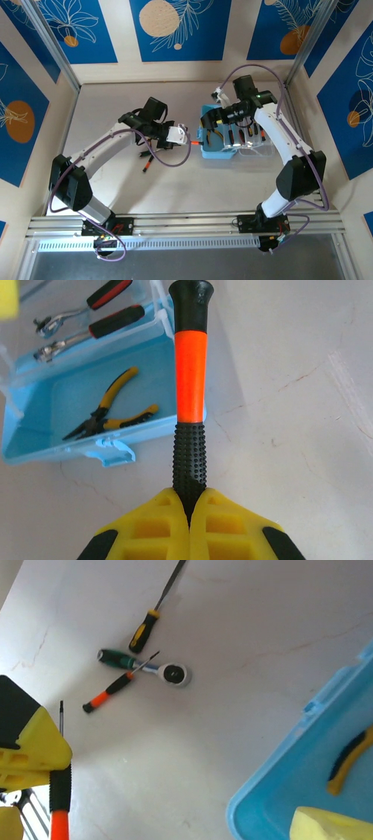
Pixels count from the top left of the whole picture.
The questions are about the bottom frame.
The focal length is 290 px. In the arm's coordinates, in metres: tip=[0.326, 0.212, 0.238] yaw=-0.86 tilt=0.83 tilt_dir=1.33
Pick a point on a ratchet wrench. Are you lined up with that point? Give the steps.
Ratchet wrench: at (174, 674)
Going straight down, the gripper lands at: (279, 788)
Offset right in the image ≈ -0.108 m
Offset up in the image ≈ 0.127 m
Image right, in the arm's axes = (cos(yaw), sin(yaw)) = (cos(-0.86), sin(-0.86)) = (0.652, -0.758)
Image up, in the arm's axes = (-sin(yaw), cos(yaw)) = (0.758, 0.652)
Move = offset right × image right + offset up × image up = -0.108 × (0.652, -0.758) + 0.127 × (0.758, 0.652) = (0.026, 0.165) m
Goal = tip + move = (0.326, 0.212) + (0.026, 0.165) = (0.352, 0.377) m
Distance to move = √(0.026² + 0.165²) = 0.167 m
Lined up (within 0.02 m)? 0.167 ≥ 0.02, so no
